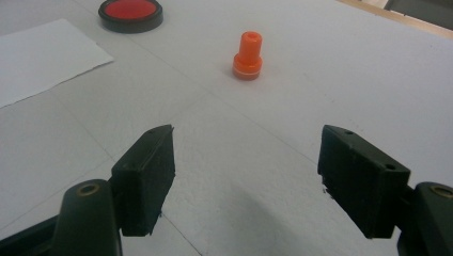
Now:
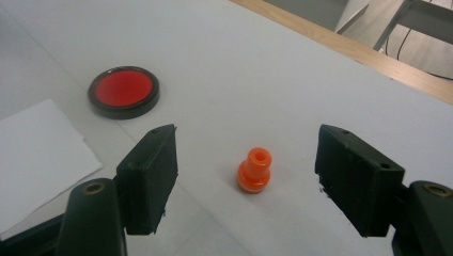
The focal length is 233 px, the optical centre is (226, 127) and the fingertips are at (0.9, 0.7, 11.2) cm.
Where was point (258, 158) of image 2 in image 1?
[250, 36]
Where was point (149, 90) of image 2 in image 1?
[153, 9]
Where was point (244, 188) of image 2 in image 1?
[239, 73]
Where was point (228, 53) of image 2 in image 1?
out of view
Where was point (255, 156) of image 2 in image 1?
[247, 36]
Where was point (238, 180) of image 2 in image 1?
[235, 68]
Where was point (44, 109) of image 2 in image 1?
[59, 25]
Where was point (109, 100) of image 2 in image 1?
[118, 14]
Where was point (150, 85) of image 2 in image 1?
[154, 7]
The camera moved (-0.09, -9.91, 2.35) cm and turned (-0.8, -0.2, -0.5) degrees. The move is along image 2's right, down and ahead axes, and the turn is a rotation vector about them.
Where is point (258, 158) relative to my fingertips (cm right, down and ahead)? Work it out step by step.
Match in image 1: (250, 36)
Lens distortion: small
Corrected for the turn = (250, 36) rotated by (0.8, 0.2, 0.5) degrees = (252, 32)
Disparity in y = 32 - 158 = -126 px
Pixels from centre = 32 - 127 = -95 px
Depth = (focal length * move down - pixels from centre * move ahead) / disparity = (233 * (-9.91) - (-95) * 2.35) / (-126) = (-2309.03 - (-223.25)) / (-126) = -2085.78 / (-126) = 16.6 cm
Right of the camera = (x - centre x) * depth / focal length = (258 - 226) * 16.6 / 233 = 2.3 cm
Down from the camera = (y - centre y) * depth / focal length = (158 - 127) * 16.6 / 233 = 2.2 cm
Offset = (right, down, depth) - fingertips = (2.3, 2.2, 16.6) - (0.9, 0.7, 11.2) = (1.4, 1.5, 5.4) cm
If I closed now, would that point be between the fingertips? no
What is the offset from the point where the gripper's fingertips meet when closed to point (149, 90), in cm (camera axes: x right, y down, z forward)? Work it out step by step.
Match in image 1: (153, 9)
Lens distortion: small
Corrected for the turn = (153, 9) rotated by (0.8, 0.2, 0.5) degrees = (154, 4)
Disparity in y = 4 - 90 = -86 px
Pixels from centre = 4 - 127 = -123 px
Depth = (focal length * move down - pixels from centre * move ahead) / disparity = (233 * (-9.91) - (-123) * 2.35) / (-86) = (-2309.03 - (-289.05)) / (-86) = -2019.98 / (-86) = 23.5 cm
Right of the camera = (x - centre x) * depth / focal length = (149 - 226) * 23.5 / 233 = -7.8 cm
Down from the camera = (y - centre y) * depth / focal length = (90 - 127) * 23.5 / 233 = -3.7 cm
Offset = (right, down, depth) - fingertips = (-7.8, -3.7, 23.5) - (0.9, 0.7, 11.2) = (-8.7, -4.4, 12.3) cm
If I closed now, would that point be between the fingertips? no
